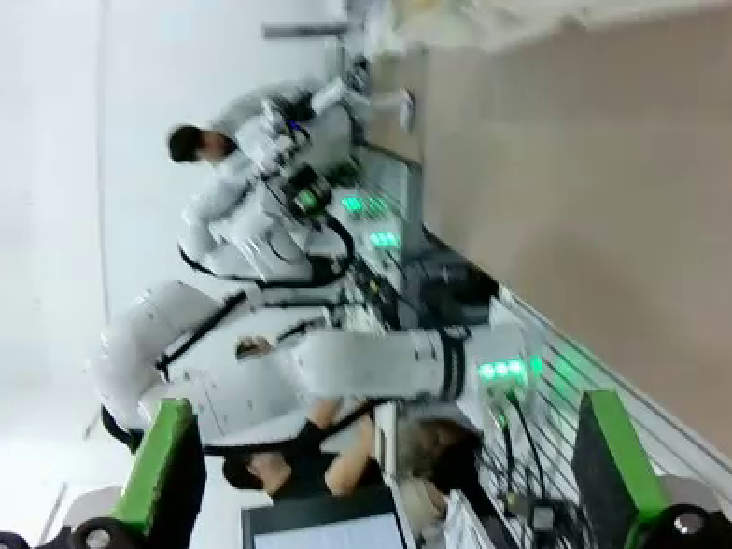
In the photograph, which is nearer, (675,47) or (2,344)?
(675,47)

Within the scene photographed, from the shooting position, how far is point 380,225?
2.421 m

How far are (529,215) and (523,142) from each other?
9.0 cm

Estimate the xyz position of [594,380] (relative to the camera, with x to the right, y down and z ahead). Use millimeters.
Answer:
(319, 151, 909)

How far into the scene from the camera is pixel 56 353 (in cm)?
539.1

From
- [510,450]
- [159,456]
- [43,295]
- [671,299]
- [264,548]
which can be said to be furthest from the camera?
[43,295]

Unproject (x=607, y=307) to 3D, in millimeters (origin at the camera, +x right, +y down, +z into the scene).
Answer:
(221, 32, 594)

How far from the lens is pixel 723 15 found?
40.6cm

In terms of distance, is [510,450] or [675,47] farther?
[510,450]

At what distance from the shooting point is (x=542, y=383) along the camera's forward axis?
1070mm

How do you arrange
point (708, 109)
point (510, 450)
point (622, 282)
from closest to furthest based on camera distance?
1. point (708, 109)
2. point (622, 282)
3. point (510, 450)

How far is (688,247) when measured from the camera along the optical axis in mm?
468

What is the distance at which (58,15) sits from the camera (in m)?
4.687

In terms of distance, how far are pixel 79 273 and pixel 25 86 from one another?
158.1 centimetres

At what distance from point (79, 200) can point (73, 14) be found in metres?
1.491

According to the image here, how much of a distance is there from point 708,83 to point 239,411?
2.673 feet

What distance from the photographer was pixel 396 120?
2407 mm

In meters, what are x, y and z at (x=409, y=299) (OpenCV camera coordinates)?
(0.144, 0.084, 2.229)

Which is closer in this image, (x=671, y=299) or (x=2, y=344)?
(x=671, y=299)

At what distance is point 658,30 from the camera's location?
1.607ft

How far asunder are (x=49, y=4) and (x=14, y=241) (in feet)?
6.319

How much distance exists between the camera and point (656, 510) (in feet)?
0.332

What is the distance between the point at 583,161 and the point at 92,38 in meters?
5.086
